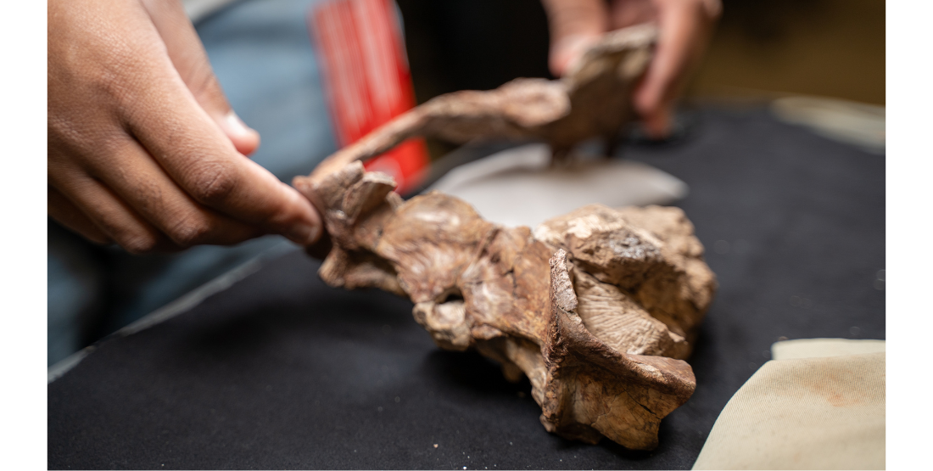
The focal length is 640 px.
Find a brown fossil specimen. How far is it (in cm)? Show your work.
Pixel: (543, 279)
Endpoints: (379, 130), (692, 387)
Span in pixels = sqrt((692 - 379)**2 + (387 - 130)**2) = 405 px
True span ~ 15.8 cm
Depth = focal length * true span / span in pixels = 640 * 15.8 / 405 = 25.0 cm
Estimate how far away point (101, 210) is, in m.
0.265
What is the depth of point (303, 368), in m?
0.287
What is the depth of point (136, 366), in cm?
28.9
